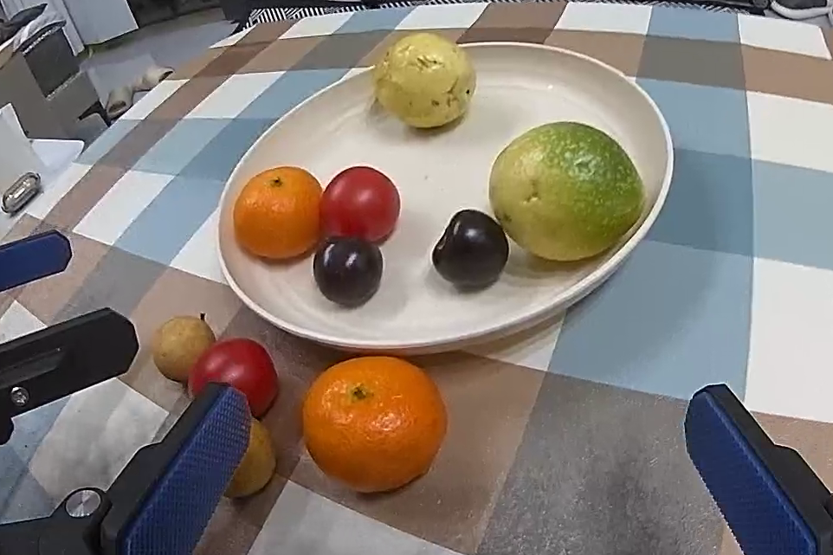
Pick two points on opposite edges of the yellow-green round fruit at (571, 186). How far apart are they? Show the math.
Actual size: about 5.0 cm
Edge pixels: (506, 233), (623, 149)
Apparent size = sqrt((623 - 506)^2 + (233 - 149)^2) = 144 px
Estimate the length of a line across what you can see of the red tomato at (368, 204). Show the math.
Actual size: about 3.3 cm
Edge pixels: (321, 198), (400, 208)
Apparent size = sqrt((400 - 321)^2 + (208 - 198)^2) = 80 px
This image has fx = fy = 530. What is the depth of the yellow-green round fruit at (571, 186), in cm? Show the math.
Depth = focal length * actual size / apparent size = 530 * 5.0 / 144 = 18.4 cm
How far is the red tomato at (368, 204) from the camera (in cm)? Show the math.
Depth = focal length * actual size / apparent size = 530 * 3.3 / 80 = 21.9 cm
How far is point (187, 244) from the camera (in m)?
0.26
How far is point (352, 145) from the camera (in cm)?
28.9
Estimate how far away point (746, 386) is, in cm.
15.4
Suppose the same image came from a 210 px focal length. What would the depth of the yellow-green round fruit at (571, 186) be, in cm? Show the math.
Depth = focal length * actual size / apparent size = 210 * 5.0 / 144 = 7.3 cm
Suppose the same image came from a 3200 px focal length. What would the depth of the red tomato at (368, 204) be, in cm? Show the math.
Depth = focal length * actual size / apparent size = 3200 * 3.3 / 80 = 132.0 cm
